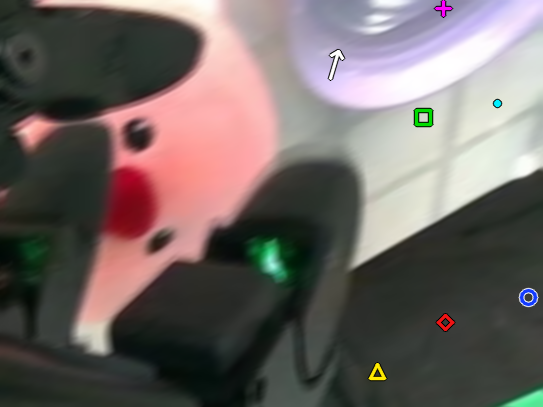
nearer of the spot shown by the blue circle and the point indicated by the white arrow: the point indicated by the white arrow
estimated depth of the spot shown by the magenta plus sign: 39.0 centimetres
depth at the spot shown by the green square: 46.7 centimetres
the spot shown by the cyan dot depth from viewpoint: 50.1 centimetres
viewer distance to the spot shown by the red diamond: 86.8 centimetres
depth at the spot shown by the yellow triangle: 83.7 centimetres
